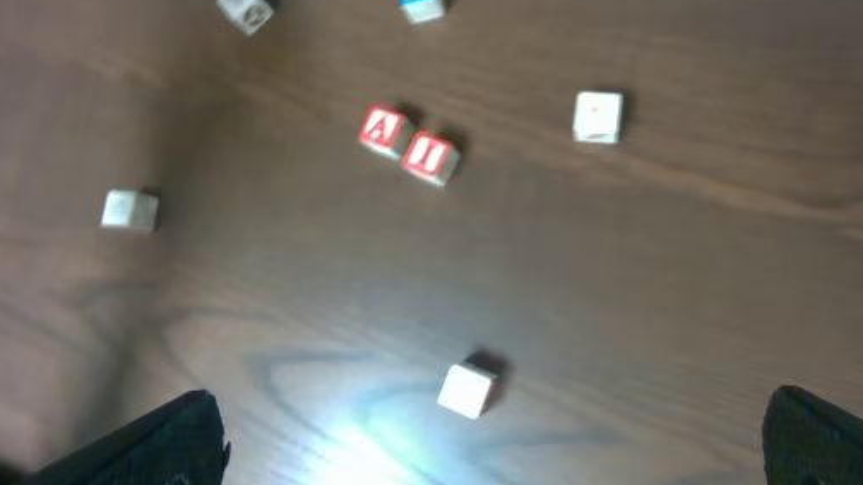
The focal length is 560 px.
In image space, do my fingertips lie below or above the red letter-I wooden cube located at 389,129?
The fingertips appear below the red letter-I wooden cube located at 389,129 in the image.

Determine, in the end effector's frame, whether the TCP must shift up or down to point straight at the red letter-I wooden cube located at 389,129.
It's down.

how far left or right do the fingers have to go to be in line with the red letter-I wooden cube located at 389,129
From here, 78mm left.

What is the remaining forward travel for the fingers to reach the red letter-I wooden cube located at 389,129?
That'd be 364mm.

